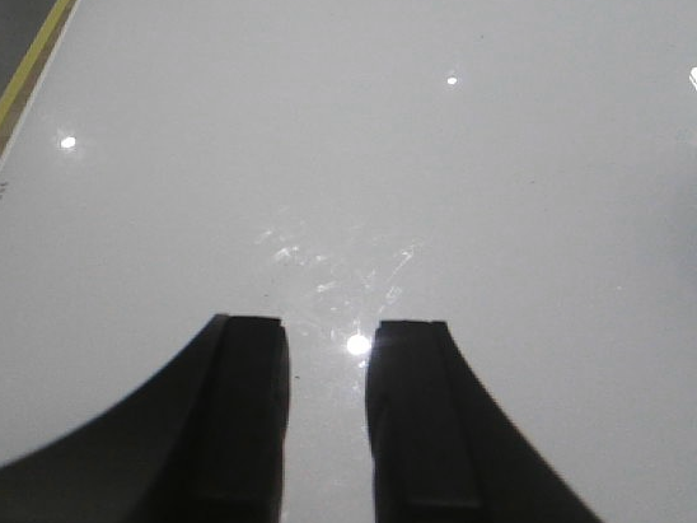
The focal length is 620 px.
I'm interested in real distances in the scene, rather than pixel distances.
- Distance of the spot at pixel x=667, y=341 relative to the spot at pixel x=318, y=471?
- ~0.222 metres.
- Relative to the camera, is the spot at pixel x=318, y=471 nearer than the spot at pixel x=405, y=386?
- No.
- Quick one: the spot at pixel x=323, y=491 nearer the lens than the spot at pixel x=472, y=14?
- Yes.
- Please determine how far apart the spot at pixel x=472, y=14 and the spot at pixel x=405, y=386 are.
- ~0.611 metres.
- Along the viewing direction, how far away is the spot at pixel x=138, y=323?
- ~0.446 metres.
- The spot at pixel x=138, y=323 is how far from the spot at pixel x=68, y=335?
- ~0.051 metres.
